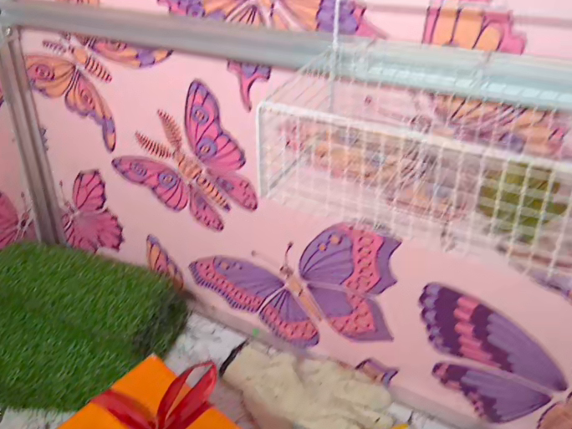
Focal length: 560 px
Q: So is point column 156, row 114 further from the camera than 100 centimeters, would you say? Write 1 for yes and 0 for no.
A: 0
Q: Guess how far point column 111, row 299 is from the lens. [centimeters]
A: 77.5 centimeters
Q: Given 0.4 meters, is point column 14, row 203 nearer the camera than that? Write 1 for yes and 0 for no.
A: 0
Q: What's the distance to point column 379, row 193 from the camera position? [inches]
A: 24.6 inches
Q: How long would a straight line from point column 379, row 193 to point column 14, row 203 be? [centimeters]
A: 60.8 centimeters
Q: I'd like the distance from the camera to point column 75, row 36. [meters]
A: 0.735 meters
